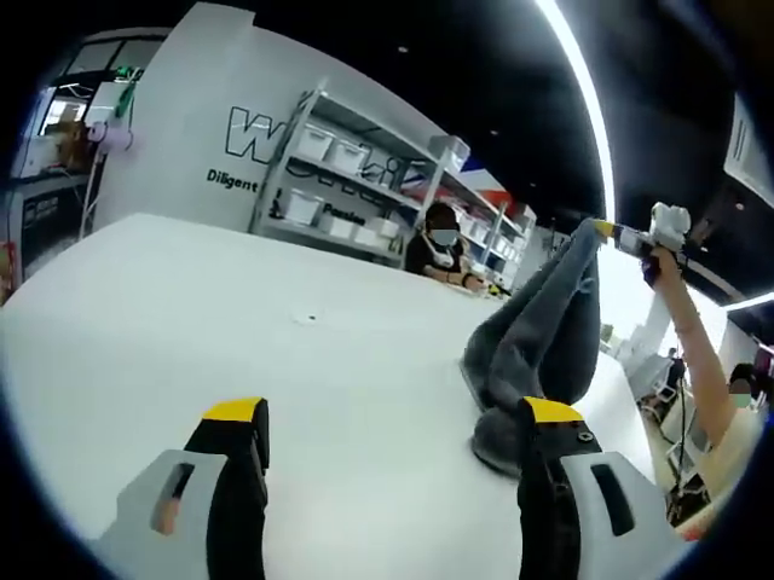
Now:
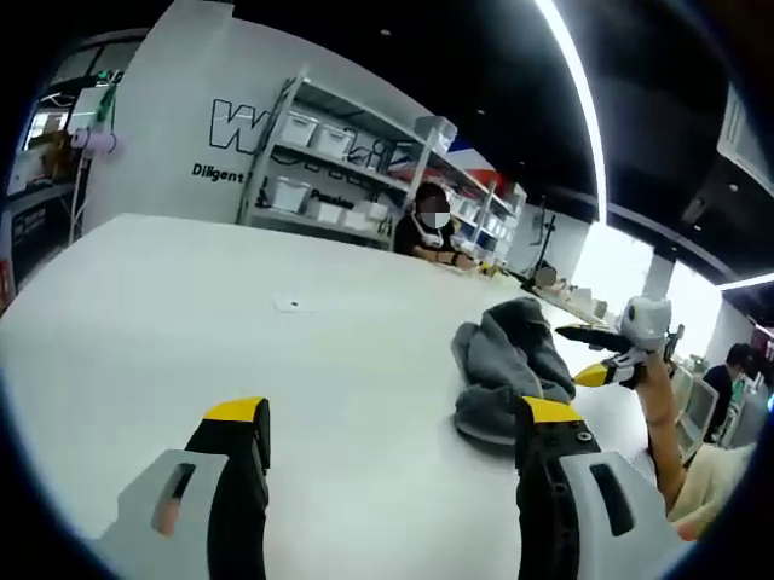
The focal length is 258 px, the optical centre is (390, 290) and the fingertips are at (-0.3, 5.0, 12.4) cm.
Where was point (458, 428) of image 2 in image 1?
[474, 451]
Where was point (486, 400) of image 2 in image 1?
[502, 425]
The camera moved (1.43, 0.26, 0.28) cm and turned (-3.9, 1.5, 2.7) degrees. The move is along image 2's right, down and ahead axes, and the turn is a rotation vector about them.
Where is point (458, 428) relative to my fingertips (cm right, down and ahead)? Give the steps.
In image 1: (474, 451)
Lens distortion: too large to triangulate
Depth by eye ≈ 20.8 cm
Right of the camera ≈ 6.3 cm
Down from the camera ≈ 12.8 cm
From the fingertips = (right, down, depth) − fingertips = (6.3, 12.8, 20.8) − (-0.3, 5.0, 12.4) = (6.6, 7.8, 8.4) cm
Would closing now pinch that exact spot? no
